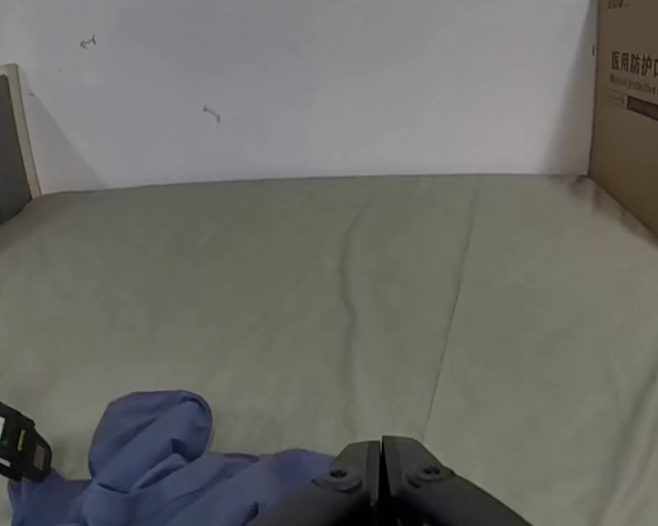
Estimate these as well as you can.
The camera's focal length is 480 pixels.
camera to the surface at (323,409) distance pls 43.6cm
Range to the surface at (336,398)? 44.7cm
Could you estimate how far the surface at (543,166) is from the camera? 107.9cm
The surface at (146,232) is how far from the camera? 88.3cm
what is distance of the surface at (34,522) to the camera 30.2cm
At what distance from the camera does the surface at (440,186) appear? 100.9cm
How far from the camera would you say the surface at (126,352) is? 53.4cm
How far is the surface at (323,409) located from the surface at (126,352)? 25.4cm
